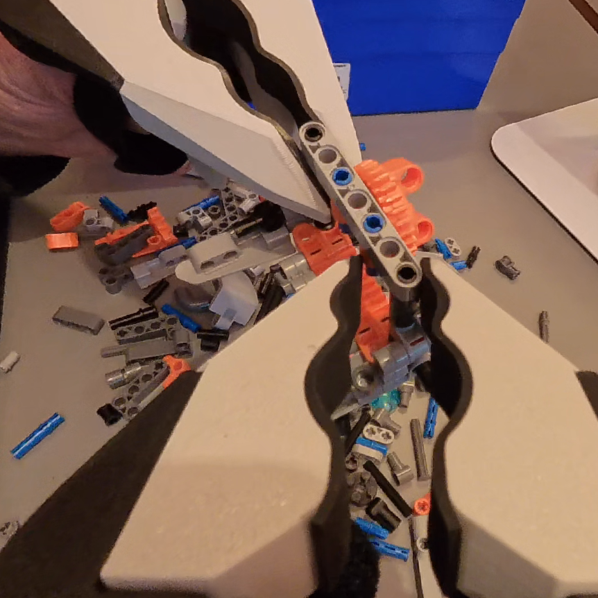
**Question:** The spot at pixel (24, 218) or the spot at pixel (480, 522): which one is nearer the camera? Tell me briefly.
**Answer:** the spot at pixel (480, 522)

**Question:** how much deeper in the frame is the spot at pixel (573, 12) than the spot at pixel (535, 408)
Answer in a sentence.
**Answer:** My estimate is 456mm.

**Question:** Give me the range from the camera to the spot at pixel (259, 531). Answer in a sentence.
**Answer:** Its depth is about 69mm.

